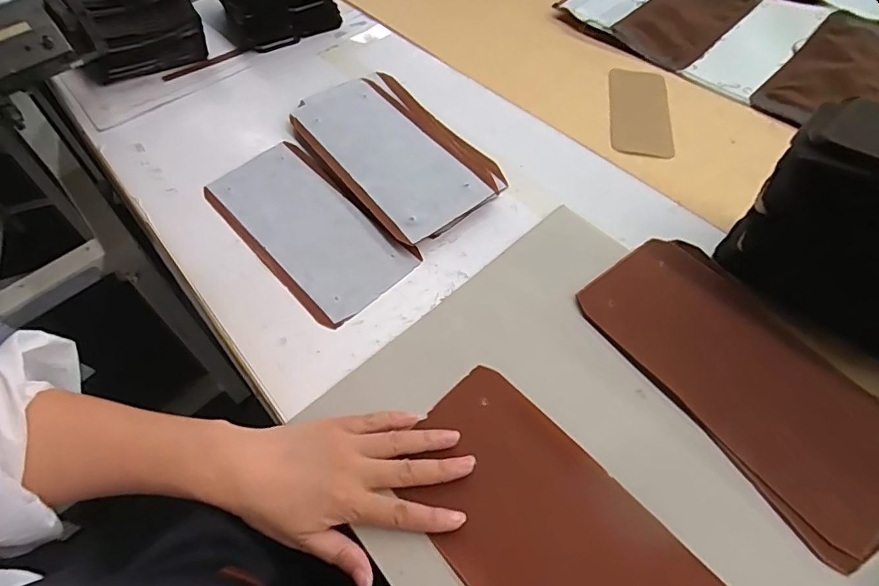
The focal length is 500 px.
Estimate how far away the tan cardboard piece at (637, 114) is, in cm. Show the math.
Opposite edges: (640, 71), (640, 156)
True size ≈ 11.0 cm
Size in the image = 156 - 71 = 85 px
Distance = focal length * true size / size in the image = 500 * 11.0 / 85 = 64.7 cm
